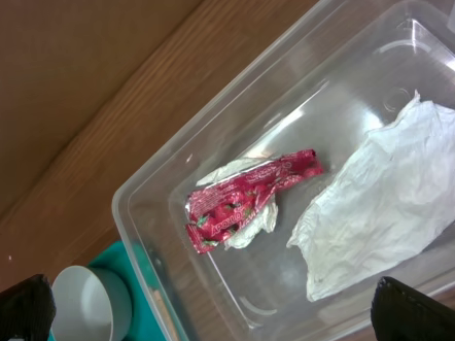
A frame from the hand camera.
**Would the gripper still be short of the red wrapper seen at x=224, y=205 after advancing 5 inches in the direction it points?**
yes

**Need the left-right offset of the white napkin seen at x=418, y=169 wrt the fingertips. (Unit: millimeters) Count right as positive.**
164

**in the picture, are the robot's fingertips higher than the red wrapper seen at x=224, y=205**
no

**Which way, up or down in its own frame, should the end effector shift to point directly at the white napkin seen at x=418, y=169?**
down

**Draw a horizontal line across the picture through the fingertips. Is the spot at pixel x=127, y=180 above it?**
yes

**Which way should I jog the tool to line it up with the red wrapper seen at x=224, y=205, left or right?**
right

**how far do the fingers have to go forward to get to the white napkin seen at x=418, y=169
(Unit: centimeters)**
17.0

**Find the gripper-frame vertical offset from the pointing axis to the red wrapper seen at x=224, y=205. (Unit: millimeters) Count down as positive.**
88

